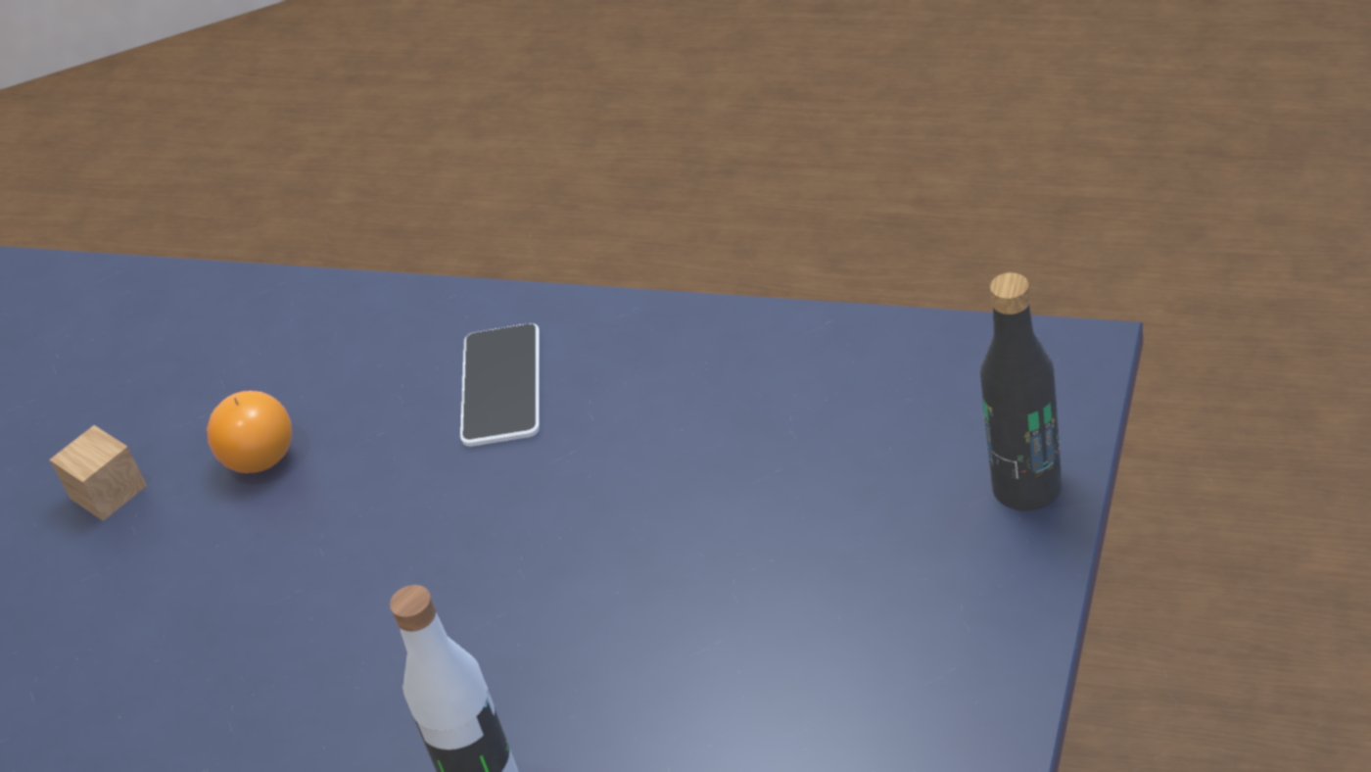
> Is the breadth of the bottle at (1019, 404) smaller than 9 cm? Return JSON.
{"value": true}
> Can I get the width of the phone at (500, 385)? (Unit: centimetres) Return JSON.
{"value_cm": 8}
> distance camera the phone at (500, 385)
(Unit: centimetres) Return JSON.
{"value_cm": 204}
> Give me the depth of the bottle at (1019, 404). (Unit: centimetres) Return JSON.
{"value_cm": 173}
